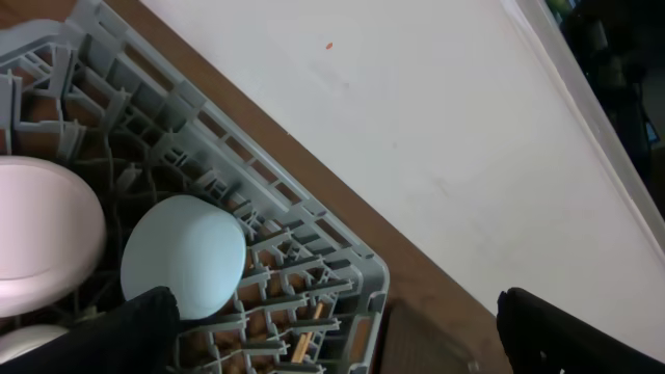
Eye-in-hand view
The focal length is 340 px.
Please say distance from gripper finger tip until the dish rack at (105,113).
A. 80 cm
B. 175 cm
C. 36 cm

C.

